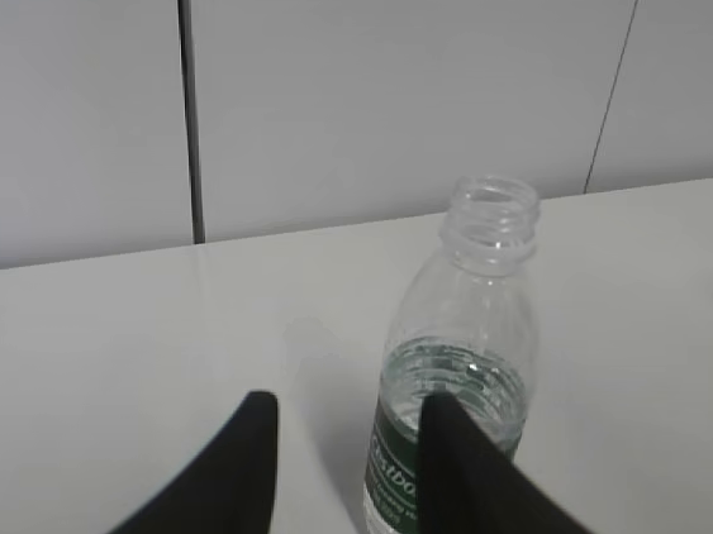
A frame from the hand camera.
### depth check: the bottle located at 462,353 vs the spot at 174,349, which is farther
The spot at 174,349.

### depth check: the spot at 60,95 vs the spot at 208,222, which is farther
The spot at 208,222.

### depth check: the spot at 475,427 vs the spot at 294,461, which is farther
The spot at 294,461.

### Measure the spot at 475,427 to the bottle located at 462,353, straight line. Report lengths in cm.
12.4 cm.

